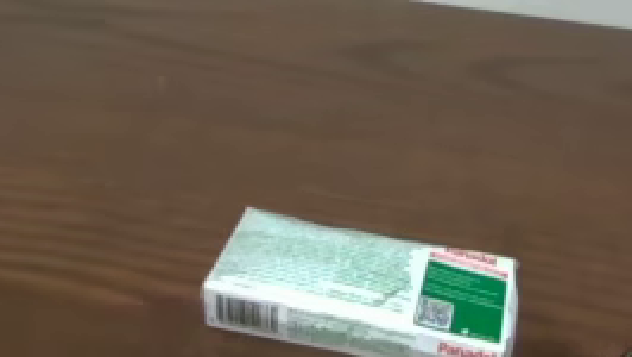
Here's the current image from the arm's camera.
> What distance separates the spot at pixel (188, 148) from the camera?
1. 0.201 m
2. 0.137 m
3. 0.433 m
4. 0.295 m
3. 0.433 m
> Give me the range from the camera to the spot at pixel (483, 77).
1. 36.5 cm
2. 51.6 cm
2. 51.6 cm
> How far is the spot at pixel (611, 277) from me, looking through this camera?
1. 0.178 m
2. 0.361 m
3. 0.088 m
2. 0.361 m
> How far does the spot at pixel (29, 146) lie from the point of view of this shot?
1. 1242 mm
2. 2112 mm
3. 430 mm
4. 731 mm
3. 430 mm
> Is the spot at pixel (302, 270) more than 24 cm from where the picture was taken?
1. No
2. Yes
2. Yes
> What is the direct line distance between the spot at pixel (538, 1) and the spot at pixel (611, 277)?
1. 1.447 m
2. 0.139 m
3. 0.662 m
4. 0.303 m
4. 0.303 m
